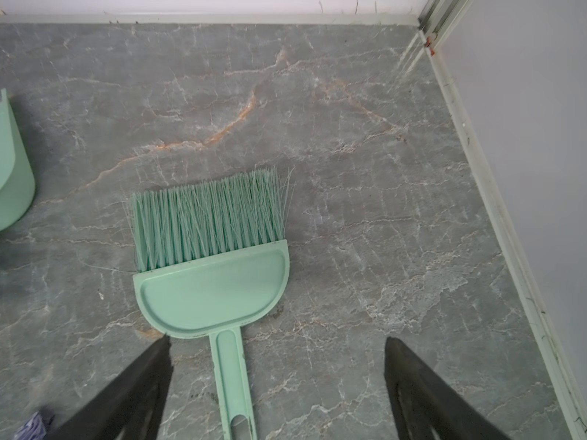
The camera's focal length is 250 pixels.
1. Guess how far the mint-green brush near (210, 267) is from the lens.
In this image, the depth of the mint-green brush near (210, 267) is roughly 7.8 inches.
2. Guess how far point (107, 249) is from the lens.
In this image, the depth of point (107, 249) is roughly 7.6 inches.
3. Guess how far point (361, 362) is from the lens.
In this image, the depth of point (361, 362) is roughly 7.8 inches.
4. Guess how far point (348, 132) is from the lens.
In this image, the depth of point (348, 132) is roughly 10.2 inches.
